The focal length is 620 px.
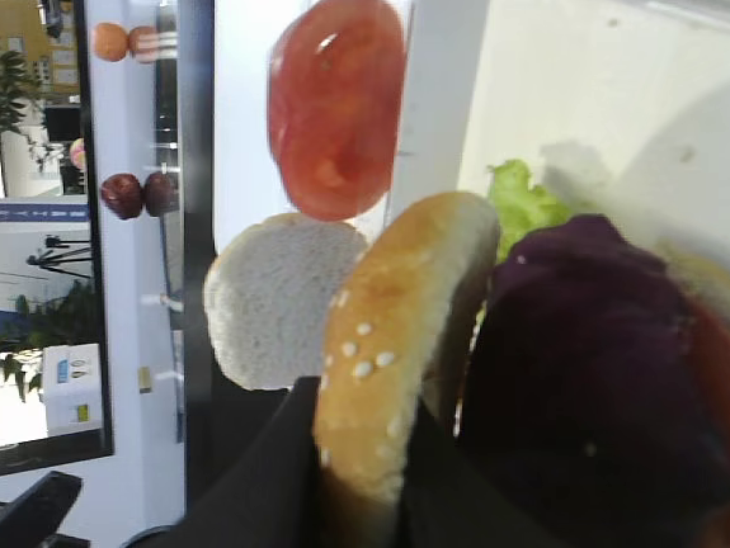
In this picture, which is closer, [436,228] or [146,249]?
[436,228]

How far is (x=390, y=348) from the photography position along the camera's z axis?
0.275ft

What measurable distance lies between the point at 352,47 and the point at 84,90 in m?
1.31

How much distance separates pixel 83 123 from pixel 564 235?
1.46 m

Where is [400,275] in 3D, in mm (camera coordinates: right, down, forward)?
(5, 0, 92)

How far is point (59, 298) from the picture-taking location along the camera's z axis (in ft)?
14.09

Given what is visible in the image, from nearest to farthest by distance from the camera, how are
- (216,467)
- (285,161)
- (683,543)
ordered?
(683,543), (285,161), (216,467)

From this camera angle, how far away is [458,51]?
0.21 m

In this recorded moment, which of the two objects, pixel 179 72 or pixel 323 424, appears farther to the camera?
pixel 179 72

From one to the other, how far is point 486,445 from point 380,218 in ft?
0.56

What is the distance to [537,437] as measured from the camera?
4.67 inches

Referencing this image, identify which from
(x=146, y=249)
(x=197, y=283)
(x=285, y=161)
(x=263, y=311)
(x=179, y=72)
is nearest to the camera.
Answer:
(x=285, y=161)

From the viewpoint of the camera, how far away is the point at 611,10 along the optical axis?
16.3 centimetres

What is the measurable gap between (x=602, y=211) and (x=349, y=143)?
0.11m

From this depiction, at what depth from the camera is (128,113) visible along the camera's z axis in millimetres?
1336

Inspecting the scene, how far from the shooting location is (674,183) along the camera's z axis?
0.15 m

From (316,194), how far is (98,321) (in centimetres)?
149.3

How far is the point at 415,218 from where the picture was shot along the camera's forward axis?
0.351ft

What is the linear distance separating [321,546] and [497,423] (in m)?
0.05

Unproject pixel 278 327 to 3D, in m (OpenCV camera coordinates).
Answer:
(-0.038, 0.024, 0.276)

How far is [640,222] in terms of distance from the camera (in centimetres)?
16.0

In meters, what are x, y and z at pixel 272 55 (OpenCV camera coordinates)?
(-0.033, -0.078, 0.219)

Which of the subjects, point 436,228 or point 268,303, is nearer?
point 436,228
